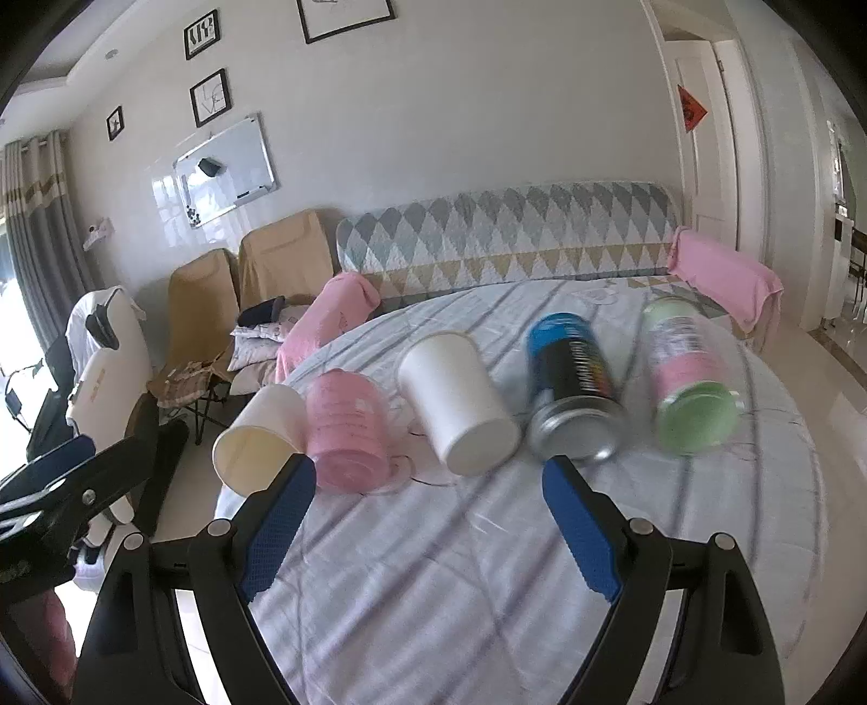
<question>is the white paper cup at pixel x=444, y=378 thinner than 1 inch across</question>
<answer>No</answer>
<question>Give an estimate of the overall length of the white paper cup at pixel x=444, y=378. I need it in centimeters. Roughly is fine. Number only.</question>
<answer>10</answer>
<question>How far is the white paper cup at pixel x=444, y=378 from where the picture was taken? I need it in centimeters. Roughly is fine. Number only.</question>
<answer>21</answer>
